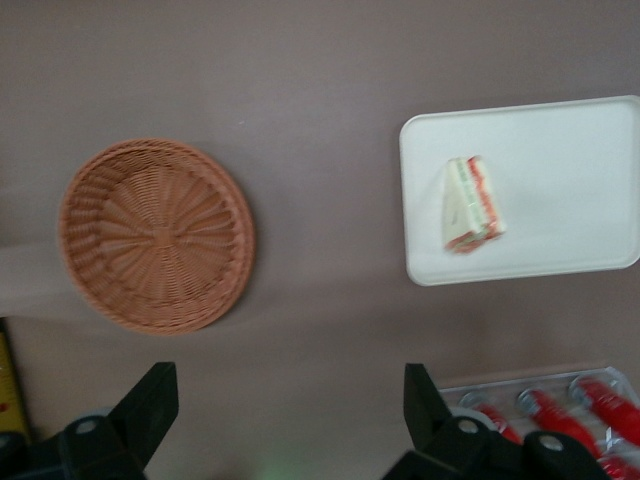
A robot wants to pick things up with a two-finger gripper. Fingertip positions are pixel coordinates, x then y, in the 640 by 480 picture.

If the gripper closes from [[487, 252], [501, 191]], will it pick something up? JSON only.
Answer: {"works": false, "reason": "slips"}

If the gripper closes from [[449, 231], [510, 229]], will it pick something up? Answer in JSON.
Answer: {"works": true}

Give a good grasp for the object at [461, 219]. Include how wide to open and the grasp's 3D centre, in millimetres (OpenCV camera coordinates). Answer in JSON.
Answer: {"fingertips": [[480, 251], [492, 190]], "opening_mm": 86, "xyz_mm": [228, -33, 538]}

